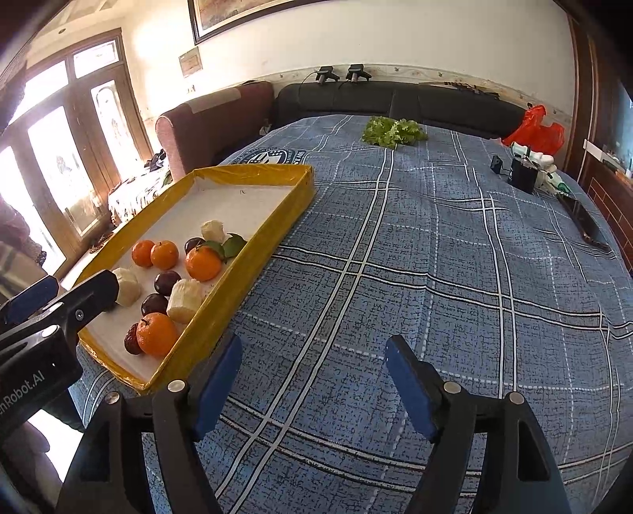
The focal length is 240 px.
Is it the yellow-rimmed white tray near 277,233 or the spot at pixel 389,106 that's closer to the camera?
The yellow-rimmed white tray near 277,233.

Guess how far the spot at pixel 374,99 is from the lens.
115.9 cm.

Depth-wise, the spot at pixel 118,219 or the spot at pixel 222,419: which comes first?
The spot at pixel 222,419.

